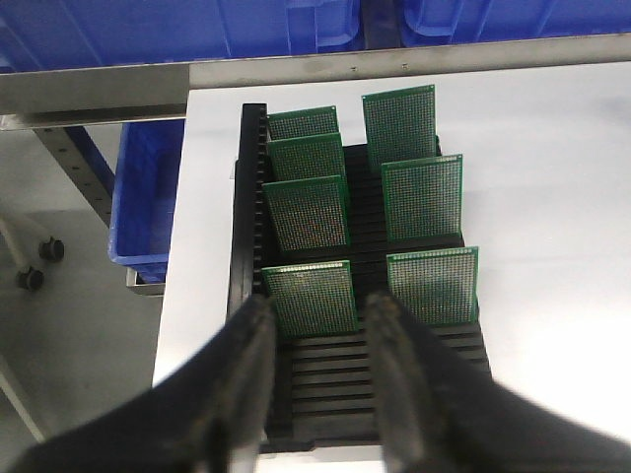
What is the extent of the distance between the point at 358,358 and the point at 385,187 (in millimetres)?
130

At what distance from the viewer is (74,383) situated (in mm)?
1139

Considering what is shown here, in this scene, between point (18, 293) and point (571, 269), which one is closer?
point (571, 269)

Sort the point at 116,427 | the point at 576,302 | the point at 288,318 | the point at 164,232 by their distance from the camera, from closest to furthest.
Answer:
the point at 116,427 → the point at 288,318 → the point at 576,302 → the point at 164,232

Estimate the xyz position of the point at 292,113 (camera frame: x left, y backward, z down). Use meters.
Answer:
(0.020, -0.402, -0.084)

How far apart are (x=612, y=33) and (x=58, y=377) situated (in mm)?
1260

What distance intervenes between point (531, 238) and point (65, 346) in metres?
1.15

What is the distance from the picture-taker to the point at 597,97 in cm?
51.8

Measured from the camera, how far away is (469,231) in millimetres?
442

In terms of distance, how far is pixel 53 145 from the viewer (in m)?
0.81

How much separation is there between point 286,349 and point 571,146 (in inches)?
13.61

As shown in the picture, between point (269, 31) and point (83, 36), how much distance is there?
18.6cm

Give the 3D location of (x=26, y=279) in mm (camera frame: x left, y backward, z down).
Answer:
(742, -1247, 166)

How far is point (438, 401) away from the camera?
0.07 meters

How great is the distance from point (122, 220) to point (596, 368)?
0.79 metres

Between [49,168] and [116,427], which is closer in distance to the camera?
[116,427]

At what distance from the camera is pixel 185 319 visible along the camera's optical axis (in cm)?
40.4

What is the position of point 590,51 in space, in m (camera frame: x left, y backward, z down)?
(-0.301, -0.536, -0.179)

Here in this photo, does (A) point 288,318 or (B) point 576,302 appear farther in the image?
(B) point 576,302

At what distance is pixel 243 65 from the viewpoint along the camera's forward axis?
52.7cm

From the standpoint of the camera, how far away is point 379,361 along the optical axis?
10.0cm

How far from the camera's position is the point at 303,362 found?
1.187ft

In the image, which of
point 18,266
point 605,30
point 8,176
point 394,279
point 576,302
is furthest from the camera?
point 8,176
